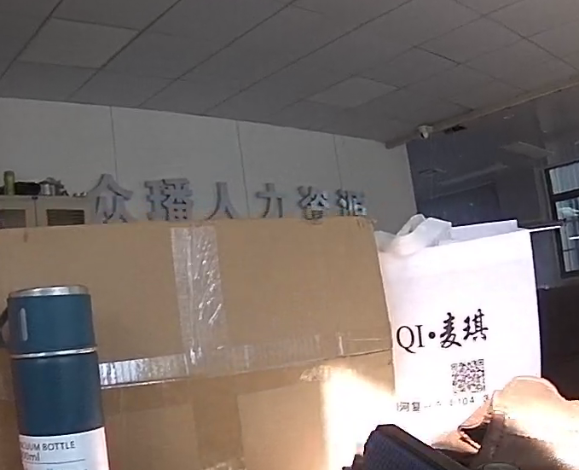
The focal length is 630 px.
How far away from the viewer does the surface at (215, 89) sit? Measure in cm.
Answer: 453 cm
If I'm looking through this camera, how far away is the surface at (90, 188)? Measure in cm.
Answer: 425 cm
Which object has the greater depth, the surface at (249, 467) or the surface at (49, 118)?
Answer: The surface at (49, 118)
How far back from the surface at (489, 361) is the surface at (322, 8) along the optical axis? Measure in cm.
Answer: 279 cm
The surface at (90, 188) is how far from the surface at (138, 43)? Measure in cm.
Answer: 115 cm
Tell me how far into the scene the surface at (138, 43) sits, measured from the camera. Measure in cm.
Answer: 362 cm
